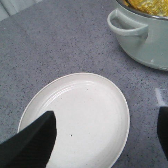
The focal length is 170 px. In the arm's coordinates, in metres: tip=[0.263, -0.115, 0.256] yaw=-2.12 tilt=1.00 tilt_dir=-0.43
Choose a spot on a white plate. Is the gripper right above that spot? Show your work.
White plate: pixel (86, 115)
Spot straight below the gripper: (125, 163)
Offset right in the image ≈ -0.066 m
Offset up in the image ≈ 0.079 m
Image right, in the arm's axes = (cos(yaw), sin(yaw)) = (cos(-2.12), sin(-2.12)) = (-0.522, -0.853)
Image up, in the arm's axes = (-sin(yaw), cos(yaw)) = (0.853, -0.522)
Move = offset right × image right + offset up × image up = -0.066 × (-0.522, -0.853) + 0.079 × (0.853, -0.522) = (0.102, 0.015) m
Goal = tip + move = (0.263, -0.115) + (0.102, 0.015) = (0.365, -0.100) m
Distance to move = √(0.102² + 0.015²) = 0.103 m
Lined up (within 0.02 m)? 0.103 ≥ 0.02, so no
